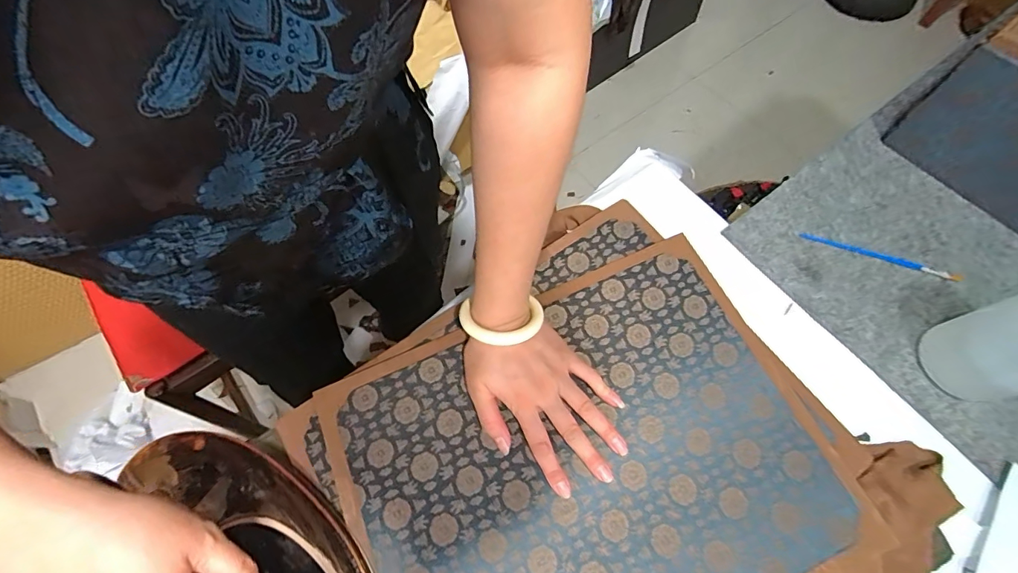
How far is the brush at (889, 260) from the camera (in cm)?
50.5
